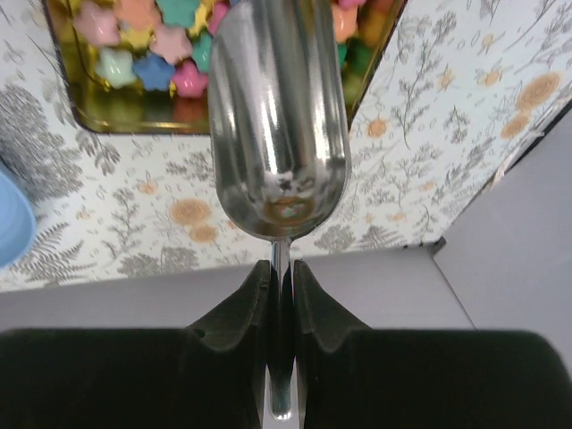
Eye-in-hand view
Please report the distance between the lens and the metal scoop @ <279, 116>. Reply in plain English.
0.113 m, roughly.
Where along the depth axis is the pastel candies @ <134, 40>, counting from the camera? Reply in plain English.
It's about 0.201 m away.
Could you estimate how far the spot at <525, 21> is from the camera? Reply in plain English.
Somewhere near 0.266 m.
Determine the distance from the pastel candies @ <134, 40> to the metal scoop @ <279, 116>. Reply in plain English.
Approximately 0.142 m.
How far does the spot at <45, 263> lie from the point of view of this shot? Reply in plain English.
Looks like 0.357 m.
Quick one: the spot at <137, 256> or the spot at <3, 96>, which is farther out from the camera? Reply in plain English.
The spot at <137, 256> is the farther one.
